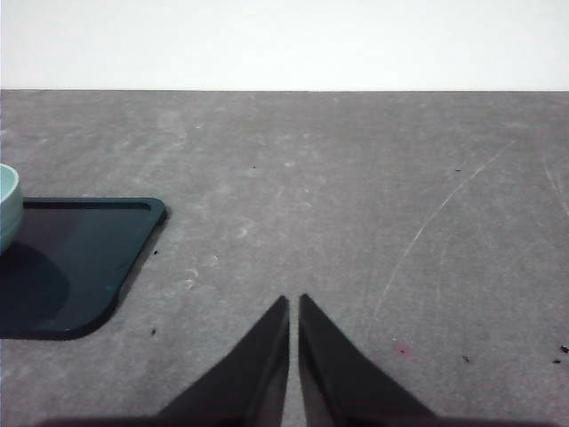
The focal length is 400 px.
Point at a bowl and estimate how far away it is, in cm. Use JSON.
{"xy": [8, 205], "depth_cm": 29.1}
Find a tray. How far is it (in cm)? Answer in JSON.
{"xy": [81, 258], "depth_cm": 31.8}
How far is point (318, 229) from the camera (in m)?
0.351
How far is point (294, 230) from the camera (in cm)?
35.2
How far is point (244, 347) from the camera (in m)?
0.089
